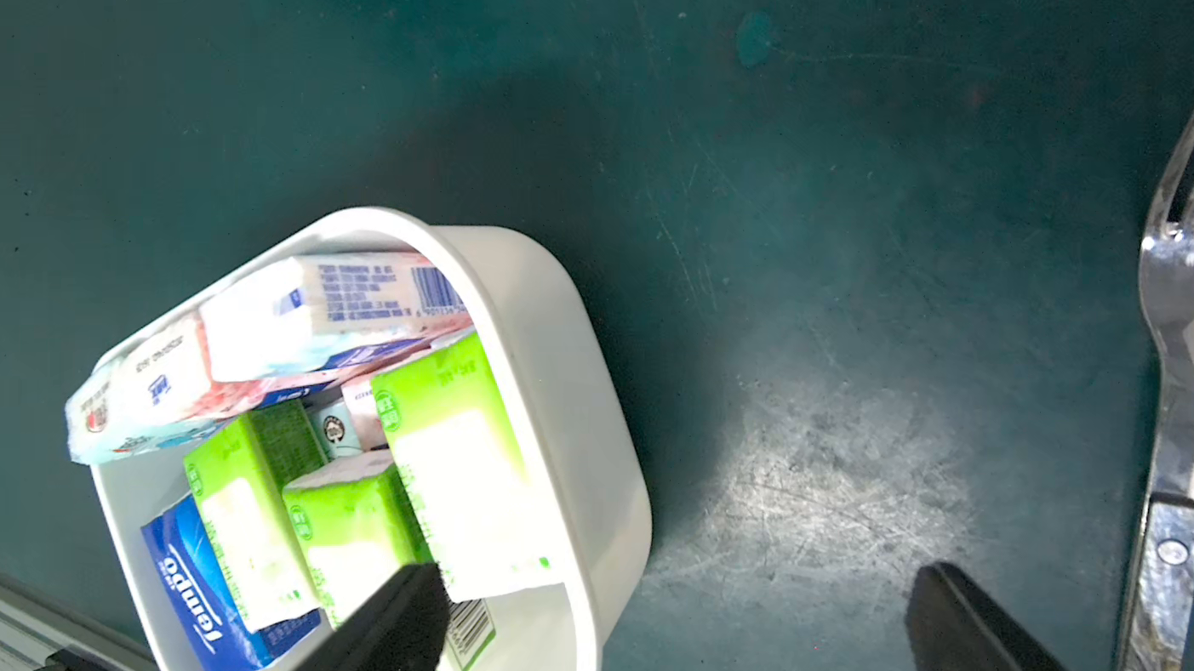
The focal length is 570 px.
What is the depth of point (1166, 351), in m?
0.152
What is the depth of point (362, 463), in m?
0.218
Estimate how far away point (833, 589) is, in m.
0.197
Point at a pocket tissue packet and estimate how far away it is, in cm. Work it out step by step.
Pixel: (235, 650)
Opposite edges: (166, 511), (274, 660)
Size in the image = √((274 − 166)² + (660 − 511)²) = 184 px
Real size ≈ 7.6 cm
Depth = focal length × real size ÷ size in the image = 570 × 7.6 ÷ 184 = 23.5 cm
